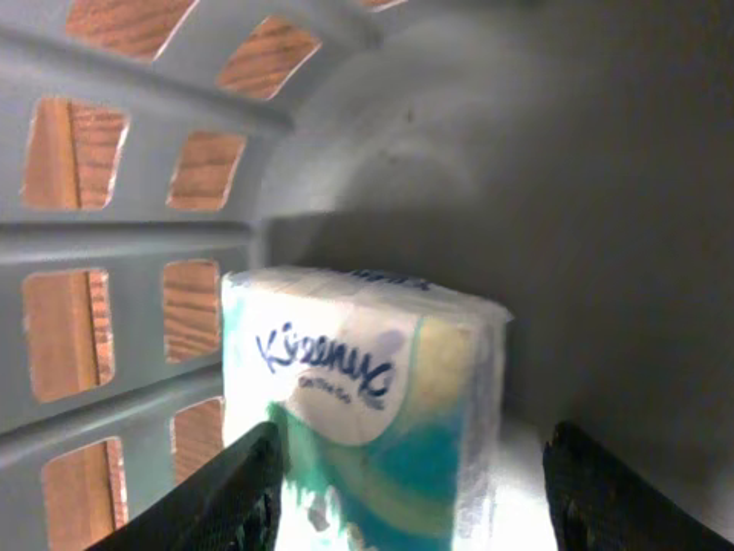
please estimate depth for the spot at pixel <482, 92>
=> about 8.9 cm
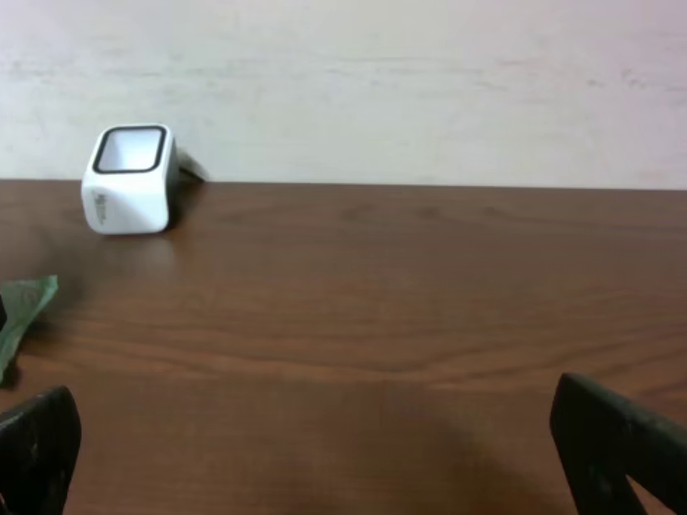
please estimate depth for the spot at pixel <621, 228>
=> about 51.7 cm
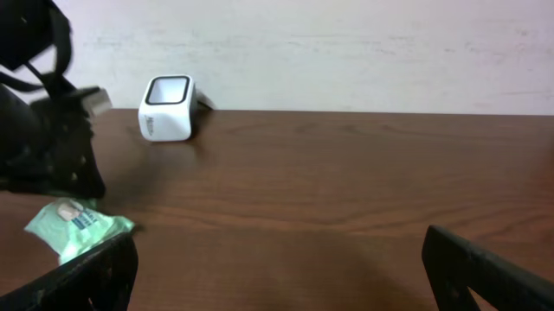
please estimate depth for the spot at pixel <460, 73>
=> about 53.6 cm
